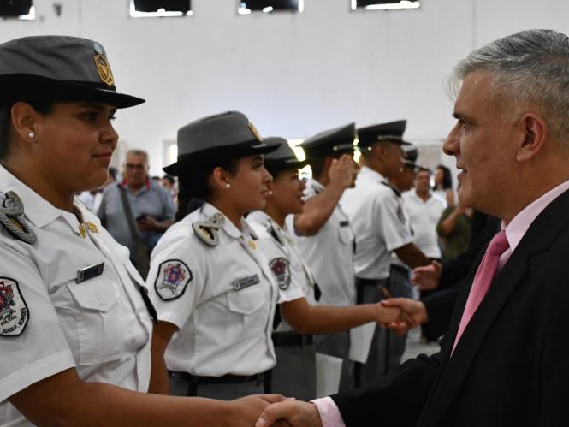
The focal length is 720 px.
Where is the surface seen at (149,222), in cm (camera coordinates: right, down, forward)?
(-109, 8, 588)

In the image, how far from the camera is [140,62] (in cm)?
1164

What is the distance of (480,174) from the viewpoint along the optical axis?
1241 millimetres

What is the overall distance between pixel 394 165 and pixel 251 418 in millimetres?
3325

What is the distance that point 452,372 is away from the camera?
1.15m

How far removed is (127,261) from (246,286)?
2.14ft

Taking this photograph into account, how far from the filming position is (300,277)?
3103 millimetres

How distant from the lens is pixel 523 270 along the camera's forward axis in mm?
1110

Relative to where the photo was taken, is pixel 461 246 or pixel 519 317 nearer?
pixel 519 317

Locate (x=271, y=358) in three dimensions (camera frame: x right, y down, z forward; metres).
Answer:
(-0.04, 0.49, 2.43)

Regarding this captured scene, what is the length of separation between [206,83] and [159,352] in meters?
9.74

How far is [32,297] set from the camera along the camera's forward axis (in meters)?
1.35

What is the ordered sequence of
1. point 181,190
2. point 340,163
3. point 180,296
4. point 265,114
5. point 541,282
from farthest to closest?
point 265,114
point 340,163
point 181,190
point 180,296
point 541,282

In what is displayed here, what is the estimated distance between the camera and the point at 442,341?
5.07 ft

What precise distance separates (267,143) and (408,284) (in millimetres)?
2370

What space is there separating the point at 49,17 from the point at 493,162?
11760 millimetres

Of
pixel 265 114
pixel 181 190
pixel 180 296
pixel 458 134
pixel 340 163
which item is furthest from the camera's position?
pixel 265 114

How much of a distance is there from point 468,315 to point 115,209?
15.7 ft

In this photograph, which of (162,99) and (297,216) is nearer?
(297,216)

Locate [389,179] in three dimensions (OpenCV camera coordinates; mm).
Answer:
(710, -231, 4848)

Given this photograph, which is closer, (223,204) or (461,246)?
(223,204)

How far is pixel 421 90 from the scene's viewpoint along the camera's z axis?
430 inches

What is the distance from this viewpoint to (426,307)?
3.05 meters
